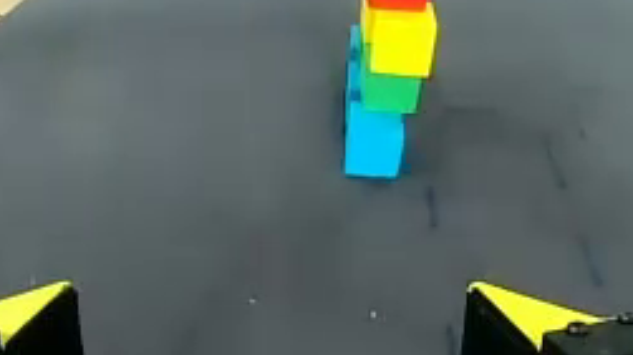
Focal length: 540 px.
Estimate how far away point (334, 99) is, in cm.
35.3
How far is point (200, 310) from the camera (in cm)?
22.5
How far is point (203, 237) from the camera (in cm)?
26.0
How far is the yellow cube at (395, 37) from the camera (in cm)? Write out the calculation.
Actual size ≈ 3.3 cm
Edge pixels: (390, 75), (400, 10)
Size in pixels = √((400 - 390)² + (75 - 10)²) = 66 px
Distance from the camera = focal length · actual size / size in pixels = 540 · 3.3 / 66 = 27.0 cm
